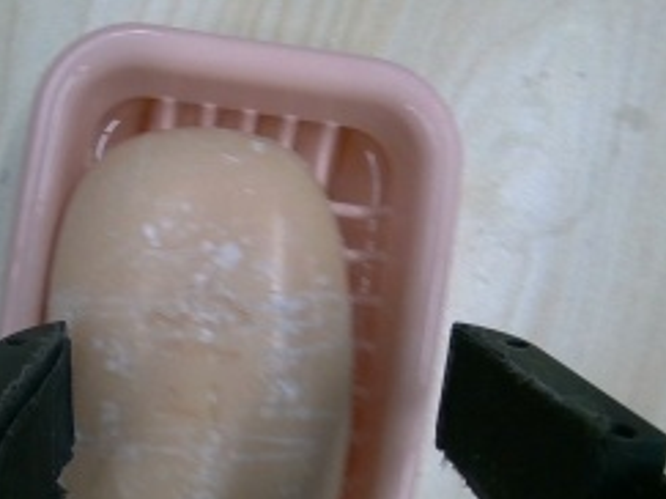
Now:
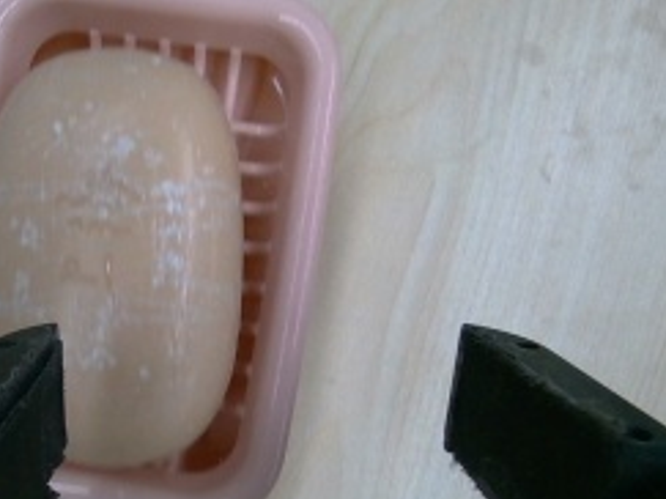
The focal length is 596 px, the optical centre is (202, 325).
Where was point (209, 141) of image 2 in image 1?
[322, 244]
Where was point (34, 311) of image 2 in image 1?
[125, 448]
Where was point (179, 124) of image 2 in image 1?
[290, 228]
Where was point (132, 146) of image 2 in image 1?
[238, 255]
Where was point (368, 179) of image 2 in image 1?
[458, 255]
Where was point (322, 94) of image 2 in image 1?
[440, 184]
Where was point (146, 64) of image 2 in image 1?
[247, 152]
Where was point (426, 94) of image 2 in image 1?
[520, 161]
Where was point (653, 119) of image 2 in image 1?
out of view
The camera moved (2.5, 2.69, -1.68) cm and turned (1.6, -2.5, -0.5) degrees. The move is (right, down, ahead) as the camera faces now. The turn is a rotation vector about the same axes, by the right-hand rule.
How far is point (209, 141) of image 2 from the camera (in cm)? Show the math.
In image 1: (322, 244)
Lens distortion: small
With the camera's turn undone = (322, 244) rotated by (-1.6, 2.5, 0.5) degrees = (349, 261)
Disparity in x = 349 - 209 = 140 px
Pixels from centre = 349 - 202 = 147 px
Depth = (focal length * move right - pixels from centre * move ahead) / disparity = (596 * 2.5 - 147 * (-1.68)) / 140 = (1490 - (-246.96)) / 140 = 1736.96 / 140 = 12.4 cm
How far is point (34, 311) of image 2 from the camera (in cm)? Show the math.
In image 1: (125, 448)
Lens distortion: small
With the camera's turn undone = (125, 448) rotated by (-1.6, 2.5, 0.5) degrees = (150, 464)
Disparity in y = 464 - 311 = 153 px
Pixels from centre = 464 - 325 = 139 px
Depth = (focal length * move down - pixels from centre * move ahead) / disparity = (596 * 2.69 - 139 * (-1.68)) / 153 = (1603.24 - (-233.52)) / 153 = 1836.76 / 153 = 12.0 cm
